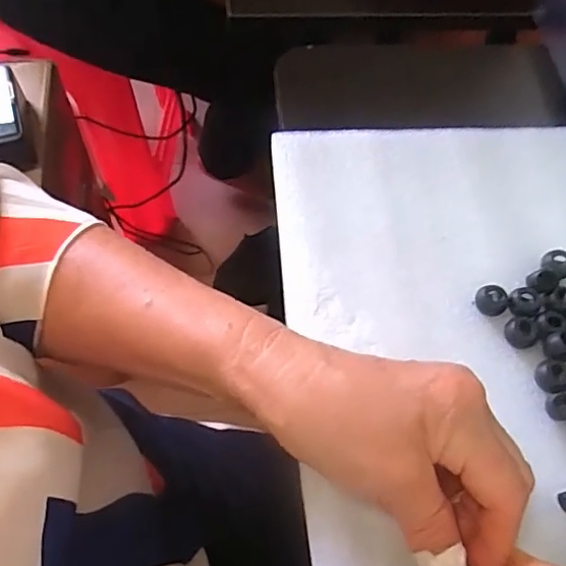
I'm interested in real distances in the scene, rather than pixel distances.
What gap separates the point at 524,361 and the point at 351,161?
162mm

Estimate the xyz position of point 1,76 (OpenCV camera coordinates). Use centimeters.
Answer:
(-35.3, -25.8, 72.2)

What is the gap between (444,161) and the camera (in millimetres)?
374

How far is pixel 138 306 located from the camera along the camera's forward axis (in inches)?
10.54

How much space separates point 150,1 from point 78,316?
0.595 m

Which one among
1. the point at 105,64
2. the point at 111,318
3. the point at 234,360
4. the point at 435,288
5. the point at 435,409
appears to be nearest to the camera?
the point at 435,409

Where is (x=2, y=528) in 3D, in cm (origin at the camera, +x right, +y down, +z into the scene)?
(-9.9, 8.7, 20.0)

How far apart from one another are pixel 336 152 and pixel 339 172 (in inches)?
0.69

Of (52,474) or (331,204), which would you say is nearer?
(52,474)

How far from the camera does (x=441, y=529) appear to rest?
0.763 ft

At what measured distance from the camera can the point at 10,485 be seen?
0.209 metres

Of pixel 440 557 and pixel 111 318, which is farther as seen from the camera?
pixel 111 318

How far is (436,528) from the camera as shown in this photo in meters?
0.231

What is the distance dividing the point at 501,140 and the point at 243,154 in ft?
2.287

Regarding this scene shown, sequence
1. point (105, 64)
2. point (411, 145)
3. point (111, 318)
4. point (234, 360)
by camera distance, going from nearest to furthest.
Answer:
point (234, 360)
point (111, 318)
point (411, 145)
point (105, 64)

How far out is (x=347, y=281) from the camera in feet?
1.075

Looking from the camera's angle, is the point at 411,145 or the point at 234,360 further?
the point at 411,145

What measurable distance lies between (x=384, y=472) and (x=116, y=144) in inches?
34.52

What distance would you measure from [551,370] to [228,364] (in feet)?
0.576

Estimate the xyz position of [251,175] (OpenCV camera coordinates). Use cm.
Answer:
(-6.7, -23.1, 122.5)

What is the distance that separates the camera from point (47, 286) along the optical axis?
290 millimetres

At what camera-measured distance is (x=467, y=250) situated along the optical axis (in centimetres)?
34.4

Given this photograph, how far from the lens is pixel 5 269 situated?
0.291 meters
